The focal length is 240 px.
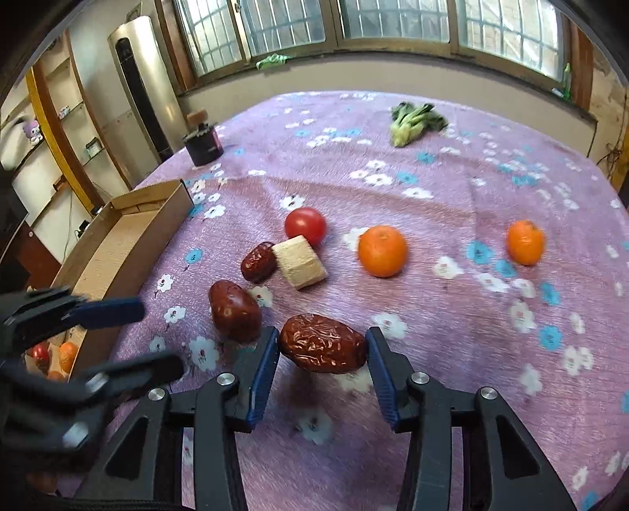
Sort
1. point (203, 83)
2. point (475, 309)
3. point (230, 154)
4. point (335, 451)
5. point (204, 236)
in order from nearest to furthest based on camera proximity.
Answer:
1. point (335, 451)
2. point (475, 309)
3. point (204, 236)
4. point (230, 154)
5. point (203, 83)

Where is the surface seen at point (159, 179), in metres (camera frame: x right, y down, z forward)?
(-0.272, -0.151, 0.322)

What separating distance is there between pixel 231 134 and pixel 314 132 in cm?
18.3

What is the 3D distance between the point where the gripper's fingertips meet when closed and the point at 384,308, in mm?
39

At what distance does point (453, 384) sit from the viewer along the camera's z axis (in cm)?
10.0

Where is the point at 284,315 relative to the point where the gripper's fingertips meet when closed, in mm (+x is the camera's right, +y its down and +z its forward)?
(-22, -9, 13)

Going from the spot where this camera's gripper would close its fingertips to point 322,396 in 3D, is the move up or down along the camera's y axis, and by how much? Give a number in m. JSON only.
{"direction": "down", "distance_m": 0.027}

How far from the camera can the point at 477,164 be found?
21.6cm

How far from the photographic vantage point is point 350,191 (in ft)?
0.675

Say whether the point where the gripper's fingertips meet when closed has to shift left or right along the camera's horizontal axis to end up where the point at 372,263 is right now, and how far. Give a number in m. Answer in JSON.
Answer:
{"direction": "right", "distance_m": 0.029}

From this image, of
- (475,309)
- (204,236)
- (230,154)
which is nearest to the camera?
(475,309)

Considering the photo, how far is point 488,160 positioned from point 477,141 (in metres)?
0.060

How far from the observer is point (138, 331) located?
0.150 meters

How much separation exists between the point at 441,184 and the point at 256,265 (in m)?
0.179

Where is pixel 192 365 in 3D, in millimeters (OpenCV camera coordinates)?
(-81, 61, 129)

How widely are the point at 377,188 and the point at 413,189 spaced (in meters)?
0.033

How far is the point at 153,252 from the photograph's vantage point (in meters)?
0.188

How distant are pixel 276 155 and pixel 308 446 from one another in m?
0.300

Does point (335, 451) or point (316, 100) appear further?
point (316, 100)

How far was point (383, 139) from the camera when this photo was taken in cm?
27.0

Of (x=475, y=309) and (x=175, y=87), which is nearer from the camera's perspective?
(x=475, y=309)

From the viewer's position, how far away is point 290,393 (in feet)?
0.372

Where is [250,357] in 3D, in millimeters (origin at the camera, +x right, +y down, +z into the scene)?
(-28, 36, 90)

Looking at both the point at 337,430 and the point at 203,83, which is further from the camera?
the point at 203,83

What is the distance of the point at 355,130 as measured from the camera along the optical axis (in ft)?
0.980

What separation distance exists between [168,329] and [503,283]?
9.17 inches

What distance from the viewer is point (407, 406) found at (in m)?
0.067
